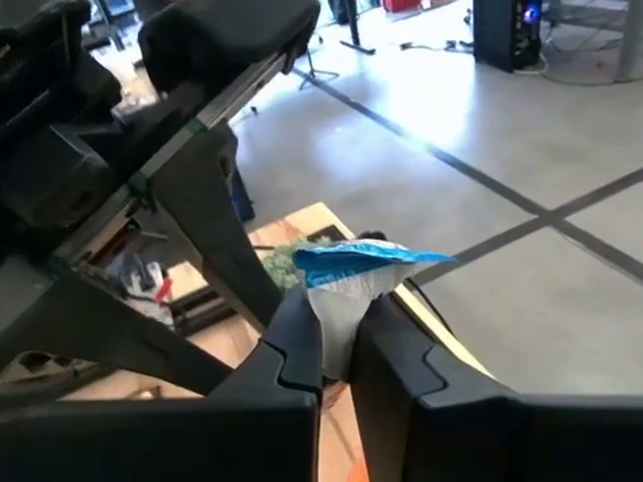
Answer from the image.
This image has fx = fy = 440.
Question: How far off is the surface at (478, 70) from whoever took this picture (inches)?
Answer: 132

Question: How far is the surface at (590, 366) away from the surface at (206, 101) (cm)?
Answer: 155

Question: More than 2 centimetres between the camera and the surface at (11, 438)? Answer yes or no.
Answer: yes

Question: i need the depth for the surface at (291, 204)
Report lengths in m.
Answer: 2.48

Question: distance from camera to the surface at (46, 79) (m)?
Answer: 0.10

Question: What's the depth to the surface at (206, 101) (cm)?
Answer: 13

